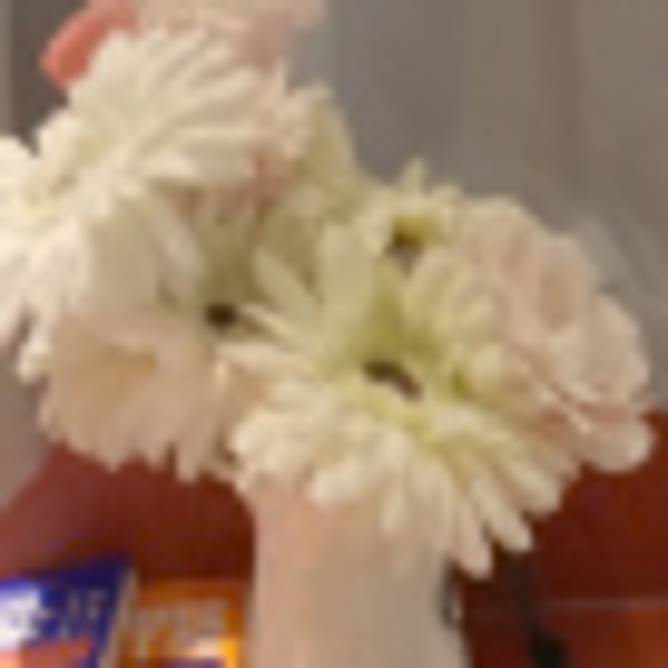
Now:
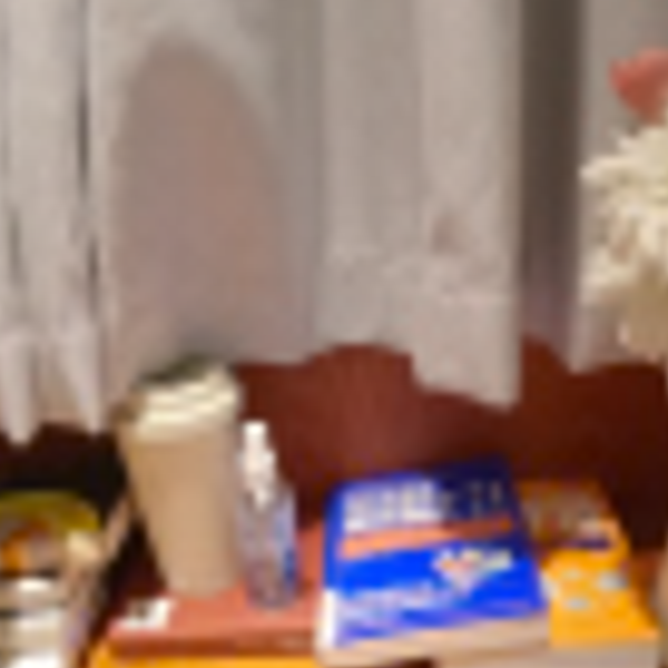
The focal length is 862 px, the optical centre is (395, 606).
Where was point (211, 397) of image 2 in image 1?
out of view
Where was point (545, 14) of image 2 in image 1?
[60, 3]
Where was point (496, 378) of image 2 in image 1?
out of view
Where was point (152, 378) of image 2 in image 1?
out of view
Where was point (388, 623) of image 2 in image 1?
out of view
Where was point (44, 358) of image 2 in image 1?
out of view
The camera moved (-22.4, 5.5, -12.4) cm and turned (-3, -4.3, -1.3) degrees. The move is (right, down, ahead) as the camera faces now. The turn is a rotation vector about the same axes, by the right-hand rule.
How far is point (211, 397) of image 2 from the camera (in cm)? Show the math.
Same point in image 1: out of view, so can't triangulate
Estimated depth ~ 54.1 cm
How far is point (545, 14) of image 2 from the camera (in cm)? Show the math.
Same point in image 1: (60, 3)
Lens distortion: too large to triangulate
Estimated depth ~ 43.2 cm
